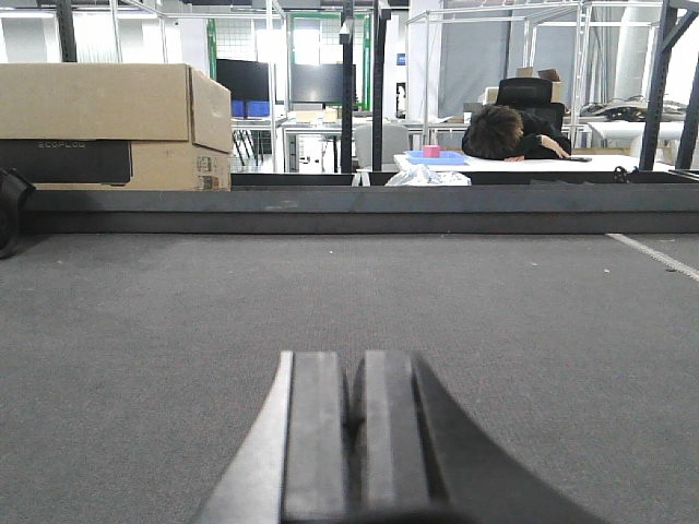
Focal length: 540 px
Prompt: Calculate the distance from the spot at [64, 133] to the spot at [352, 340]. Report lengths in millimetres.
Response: 686 mm

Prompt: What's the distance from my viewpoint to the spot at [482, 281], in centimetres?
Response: 69.3 cm

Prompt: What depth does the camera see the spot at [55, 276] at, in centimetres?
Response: 72.6 cm

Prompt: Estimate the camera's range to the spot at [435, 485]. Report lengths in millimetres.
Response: 73 mm

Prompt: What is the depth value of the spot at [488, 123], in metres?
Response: 2.281 m

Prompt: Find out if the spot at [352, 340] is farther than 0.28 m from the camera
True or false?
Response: True

